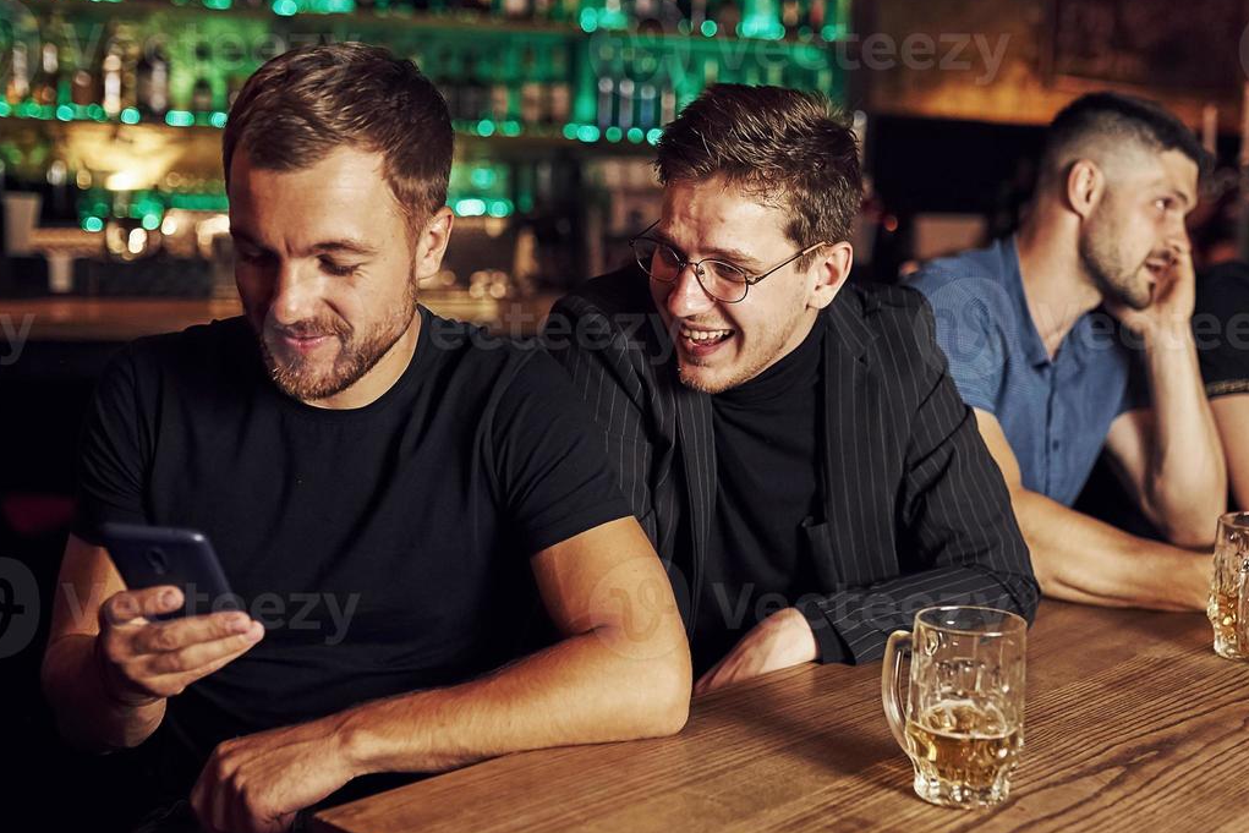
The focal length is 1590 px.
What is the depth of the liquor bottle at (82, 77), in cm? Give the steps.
Edges: (83, 48), (83, 105)
Real size ~ 18.9 cm
Apparent size = 105 - 48 = 57 px
Depth = focal length * real size / apparent size = 1590 * 18.9 / 57 = 527.2 cm
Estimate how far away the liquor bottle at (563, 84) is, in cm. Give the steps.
Edges: (567, 52), (564, 124)
Real size ~ 27.0 cm
Apparent size = sqrt((567 - 564)**2 + (124 - 52)**2) = 72 px
Depth = focal length * real size / apparent size = 1590 * 27.0 / 72 = 596.2 cm
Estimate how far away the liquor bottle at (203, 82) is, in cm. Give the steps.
Edges: (202, 42), (202, 114)
Real size ~ 24.5 cm
Apparent size = 114 - 42 = 72 px
Depth = focal length * real size / apparent size = 1590 * 24.5 / 72 = 541.0 cm
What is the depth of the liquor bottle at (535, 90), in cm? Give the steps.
Edges: (534, 47), (534, 123)
Real size ~ 28.0 cm
Apparent size = 123 - 47 = 76 px
Depth = focal length * real size / apparent size = 1590 * 28.0 / 76 = 585.8 cm
